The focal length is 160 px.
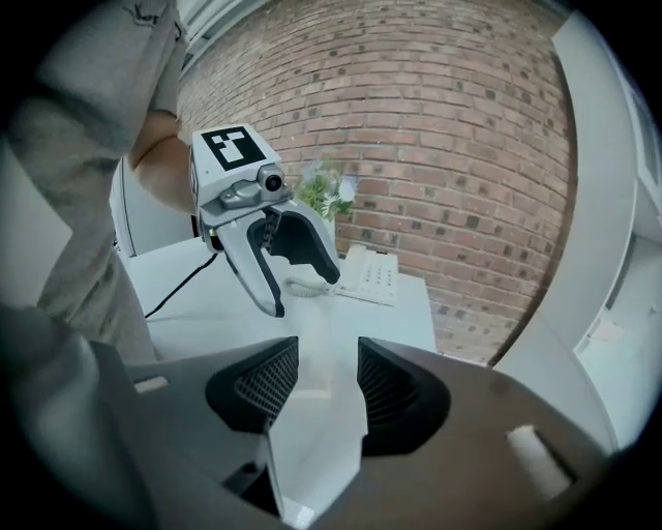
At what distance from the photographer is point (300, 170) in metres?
0.593

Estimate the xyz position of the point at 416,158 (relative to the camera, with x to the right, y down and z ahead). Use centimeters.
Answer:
(28.2, -33.6, 41.7)

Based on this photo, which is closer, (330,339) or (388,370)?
(388,370)

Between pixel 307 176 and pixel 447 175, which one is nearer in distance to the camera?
pixel 307 176

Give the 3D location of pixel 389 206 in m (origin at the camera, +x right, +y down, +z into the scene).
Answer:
(0.209, -0.194, 0.511)

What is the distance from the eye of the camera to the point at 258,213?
145mm

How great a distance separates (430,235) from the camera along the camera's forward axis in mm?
484

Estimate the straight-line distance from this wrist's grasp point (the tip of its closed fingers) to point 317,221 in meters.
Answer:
0.131

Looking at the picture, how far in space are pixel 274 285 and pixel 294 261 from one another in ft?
0.341

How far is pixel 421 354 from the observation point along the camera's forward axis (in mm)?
68

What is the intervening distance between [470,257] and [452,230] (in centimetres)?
12.2

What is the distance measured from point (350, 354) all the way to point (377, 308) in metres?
0.143

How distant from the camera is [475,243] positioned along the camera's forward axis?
16.64 inches

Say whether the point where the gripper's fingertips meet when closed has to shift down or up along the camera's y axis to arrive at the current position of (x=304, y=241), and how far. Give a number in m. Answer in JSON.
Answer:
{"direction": "up", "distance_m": 0.078}

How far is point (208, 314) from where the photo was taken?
29.4cm

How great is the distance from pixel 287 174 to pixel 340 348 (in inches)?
26.95

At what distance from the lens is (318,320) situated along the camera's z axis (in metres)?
0.320

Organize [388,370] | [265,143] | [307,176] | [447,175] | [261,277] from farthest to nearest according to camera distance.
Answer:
1. [447,175]
2. [307,176]
3. [265,143]
4. [261,277]
5. [388,370]

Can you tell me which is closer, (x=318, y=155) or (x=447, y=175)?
(x=447, y=175)

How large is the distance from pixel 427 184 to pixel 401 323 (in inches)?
17.23

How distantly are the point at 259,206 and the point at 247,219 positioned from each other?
2.1 cm

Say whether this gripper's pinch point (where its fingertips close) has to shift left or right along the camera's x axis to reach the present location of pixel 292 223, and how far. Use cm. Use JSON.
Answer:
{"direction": "left", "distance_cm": 3.8}

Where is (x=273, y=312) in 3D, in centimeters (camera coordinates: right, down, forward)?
(-4.3, 3.9, 11.4)

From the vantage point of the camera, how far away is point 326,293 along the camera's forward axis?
15.78 inches

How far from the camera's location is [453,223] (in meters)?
0.436

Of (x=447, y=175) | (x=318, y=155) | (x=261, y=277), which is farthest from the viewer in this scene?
(x=318, y=155)

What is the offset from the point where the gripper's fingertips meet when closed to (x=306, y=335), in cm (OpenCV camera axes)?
(-3.7, 8.9, 17.5)
